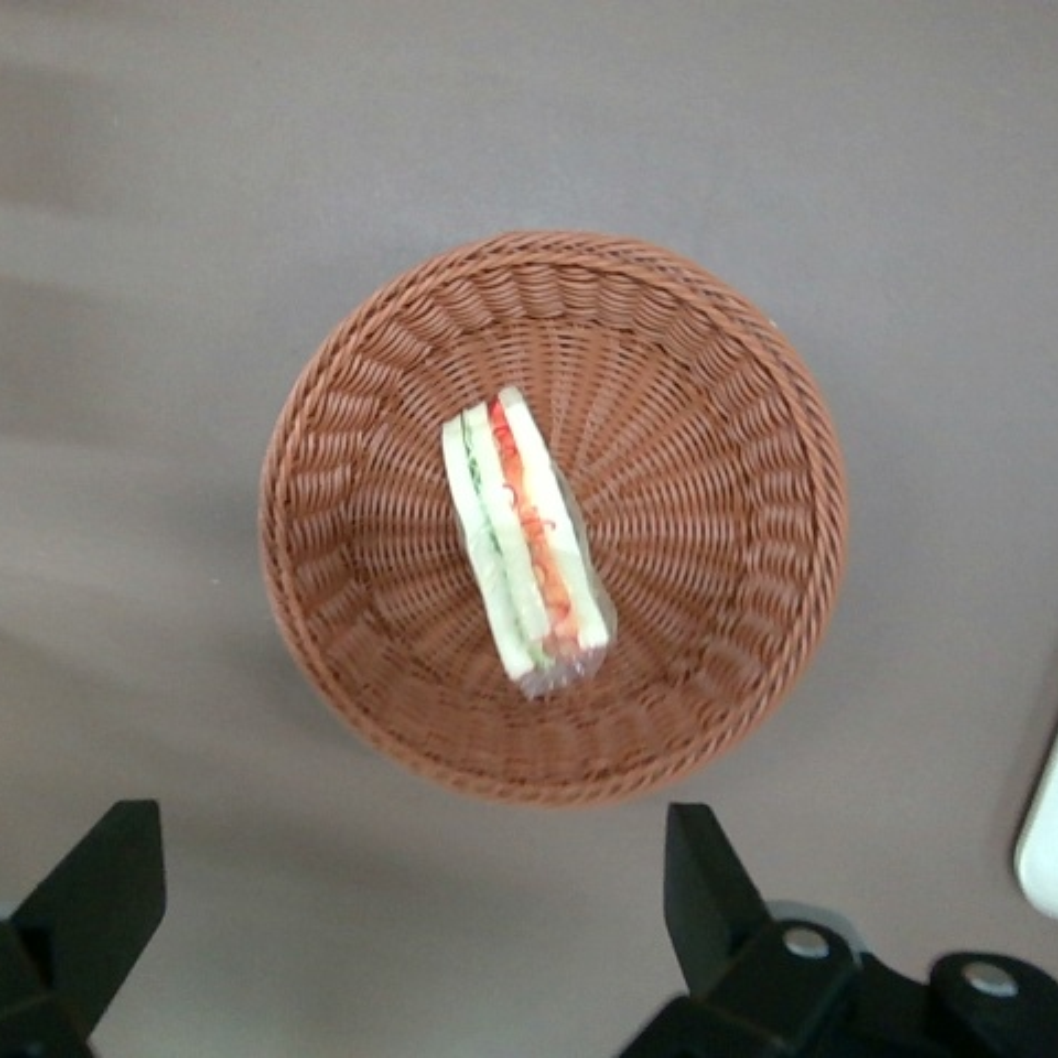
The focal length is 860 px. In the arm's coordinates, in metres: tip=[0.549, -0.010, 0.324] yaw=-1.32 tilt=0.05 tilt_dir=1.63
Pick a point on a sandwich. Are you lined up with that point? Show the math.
Sandwich: pixel (523, 541)
Spot straight below the gripper: (480, 577)
Gap right in the picture ≈ 0.019 m
Gap up in the picture ≈ 0.016 m
Picture right, in the arm's axes = (cos(yaw), sin(yaw)) = (cos(-1.32), sin(-1.32)) = (0.248, -0.969)
Picture up, in the arm's axes = (-sin(yaw), cos(yaw)) = (0.969, 0.248)
Move = gap right × picture right + gap up × picture up = 0.019 × (0.248, -0.969) + 0.016 × (0.969, 0.248) = (0.020, -0.014) m
New position = tip + move = (0.549, -0.010) + (0.020, -0.014) = (0.569, -0.024) m
Distance to move = √(0.020² + (-0.014)²) = 0.024 m
Lined up (within 0.02 m)? 0.024 ≥ 0.02, so no
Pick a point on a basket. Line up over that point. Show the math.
Basket: pixel (721, 397)
Spot straight below the gripper: (480, 577)
Gap right in the picture ≈ 0.124 m
Gap up in the picture ≈ 0.080 m
Picture right, in the arm's axes = (cos(yaw), sin(yaw)) = (cos(-1.32), sin(-1.32)) = (0.248, -0.969)
Picture up, in the arm's axes = (-sin(yaw), cos(yaw)) = (0.969, 0.248)
Move = gap right × picture right + gap up × picture up = 0.124 × (0.248, -0.969) + 0.080 × (0.969, 0.248) = (0.108, -0.100) m
New position = tip + move = (0.549, -0.010) + (0.108, -0.100) = (0.657, -0.110) m
Distance to move = √(0.108² + (-0.100)²) = 0.147 m
Lined up before the move (within 0.02 m)? 0.147 ≥ 0.02, so no
